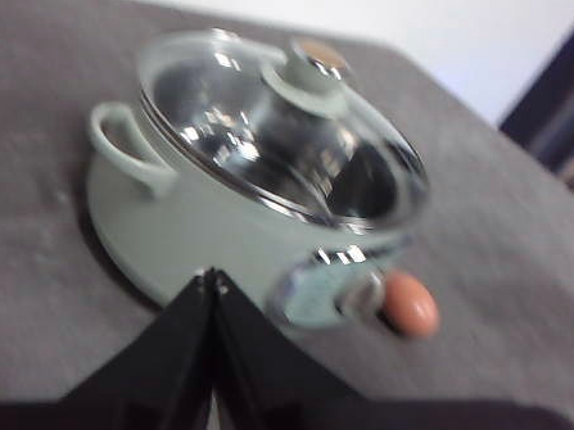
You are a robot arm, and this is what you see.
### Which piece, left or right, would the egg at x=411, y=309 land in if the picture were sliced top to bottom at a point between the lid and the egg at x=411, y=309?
Right.

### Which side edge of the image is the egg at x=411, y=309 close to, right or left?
Right.

